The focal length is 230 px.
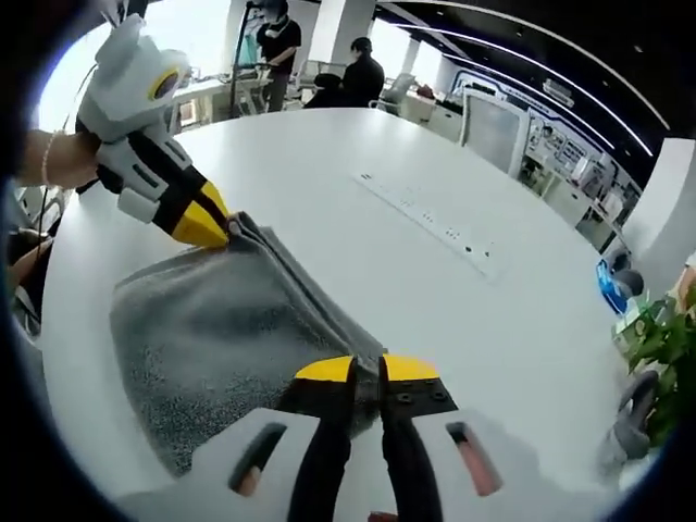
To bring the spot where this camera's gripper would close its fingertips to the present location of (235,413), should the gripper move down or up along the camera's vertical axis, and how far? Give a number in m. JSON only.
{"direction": "down", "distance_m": 0.029}

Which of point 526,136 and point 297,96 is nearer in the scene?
point 526,136

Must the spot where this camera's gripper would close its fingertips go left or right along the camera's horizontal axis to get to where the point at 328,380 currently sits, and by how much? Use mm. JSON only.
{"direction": "left", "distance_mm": 24}

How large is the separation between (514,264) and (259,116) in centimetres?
73.4

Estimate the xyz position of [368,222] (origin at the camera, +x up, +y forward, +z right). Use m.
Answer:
(0.039, 0.280, 0.009)

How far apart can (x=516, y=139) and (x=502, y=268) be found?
0.731 m

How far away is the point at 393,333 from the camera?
0.183 metres

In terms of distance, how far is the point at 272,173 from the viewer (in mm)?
320

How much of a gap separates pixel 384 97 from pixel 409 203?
221.5cm

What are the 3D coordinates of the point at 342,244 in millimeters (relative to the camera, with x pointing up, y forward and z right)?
(11, 243, -20)

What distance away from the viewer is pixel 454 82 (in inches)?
188.93

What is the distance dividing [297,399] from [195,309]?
0.396 ft

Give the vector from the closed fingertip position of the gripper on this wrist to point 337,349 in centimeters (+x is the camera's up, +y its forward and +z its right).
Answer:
(-0.2, 0.1, -2.5)

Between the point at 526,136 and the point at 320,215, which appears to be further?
the point at 526,136

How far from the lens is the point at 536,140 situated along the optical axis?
1985 mm

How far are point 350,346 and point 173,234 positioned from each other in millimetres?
145

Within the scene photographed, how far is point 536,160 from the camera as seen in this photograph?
169.1cm

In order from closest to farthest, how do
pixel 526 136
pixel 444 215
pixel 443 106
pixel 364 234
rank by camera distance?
pixel 364 234 → pixel 444 215 → pixel 526 136 → pixel 443 106

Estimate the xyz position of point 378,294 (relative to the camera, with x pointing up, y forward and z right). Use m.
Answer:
(-0.036, 0.209, 0.017)

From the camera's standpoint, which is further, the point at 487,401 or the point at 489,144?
the point at 489,144

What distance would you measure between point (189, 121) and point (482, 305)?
13.113ft

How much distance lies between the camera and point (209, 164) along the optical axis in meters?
0.313

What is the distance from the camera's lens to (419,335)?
186 mm

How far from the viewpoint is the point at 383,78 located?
1.744 meters

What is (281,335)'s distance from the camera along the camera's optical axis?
0.130m

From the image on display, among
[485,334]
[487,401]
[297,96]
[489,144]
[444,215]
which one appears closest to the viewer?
[487,401]

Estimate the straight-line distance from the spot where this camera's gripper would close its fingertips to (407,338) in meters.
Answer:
0.063
